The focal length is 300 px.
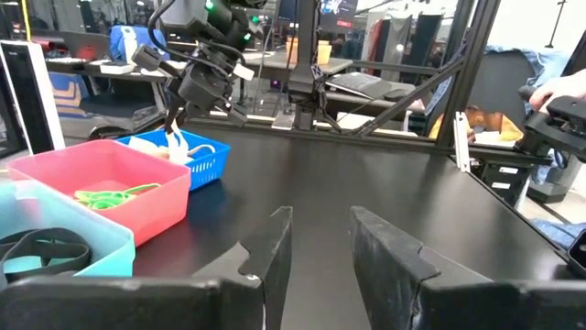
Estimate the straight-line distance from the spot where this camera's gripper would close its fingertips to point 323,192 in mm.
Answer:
399

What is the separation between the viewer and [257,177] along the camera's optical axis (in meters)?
0.534

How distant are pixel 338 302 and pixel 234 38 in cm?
35.7

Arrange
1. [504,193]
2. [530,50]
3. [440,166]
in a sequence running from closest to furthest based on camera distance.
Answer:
[440,166]
[504,193]
[530,50]

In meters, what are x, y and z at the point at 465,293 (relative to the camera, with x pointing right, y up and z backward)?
(0.026, -0.020, -0.046)

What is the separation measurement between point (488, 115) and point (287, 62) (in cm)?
101.1

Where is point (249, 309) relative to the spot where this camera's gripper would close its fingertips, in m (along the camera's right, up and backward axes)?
(-0.017, -0.003, 0.064)

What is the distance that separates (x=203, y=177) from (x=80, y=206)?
0.663 ft

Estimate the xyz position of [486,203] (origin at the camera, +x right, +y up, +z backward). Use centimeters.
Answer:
(34.0, -6.2, -52.4)

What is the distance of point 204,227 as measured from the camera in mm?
384

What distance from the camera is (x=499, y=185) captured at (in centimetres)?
76.3

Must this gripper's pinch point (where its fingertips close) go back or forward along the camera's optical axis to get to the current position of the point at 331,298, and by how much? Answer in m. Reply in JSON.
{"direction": "forward", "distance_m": 0.188}

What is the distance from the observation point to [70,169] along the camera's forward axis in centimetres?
41.5

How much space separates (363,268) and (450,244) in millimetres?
371

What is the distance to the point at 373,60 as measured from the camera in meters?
3.536

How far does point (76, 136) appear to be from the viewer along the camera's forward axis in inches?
108.99

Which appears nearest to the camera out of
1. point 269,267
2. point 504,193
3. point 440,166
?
point 269,267

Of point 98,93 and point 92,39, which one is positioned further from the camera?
point 98,93

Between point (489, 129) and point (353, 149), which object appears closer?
point (353, 149)

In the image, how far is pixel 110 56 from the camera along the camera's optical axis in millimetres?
2181

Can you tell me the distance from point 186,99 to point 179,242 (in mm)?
190

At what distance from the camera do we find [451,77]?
2.391 feet

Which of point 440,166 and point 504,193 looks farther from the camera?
point 504,193

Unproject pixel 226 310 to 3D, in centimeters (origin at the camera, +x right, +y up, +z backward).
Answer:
(-0.8, -1.7, -3.5)

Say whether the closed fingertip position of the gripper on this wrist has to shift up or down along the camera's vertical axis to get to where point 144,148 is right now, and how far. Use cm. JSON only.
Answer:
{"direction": "up", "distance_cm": 5.3}

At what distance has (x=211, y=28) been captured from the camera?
373 mm

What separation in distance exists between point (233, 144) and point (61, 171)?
32.8 cm
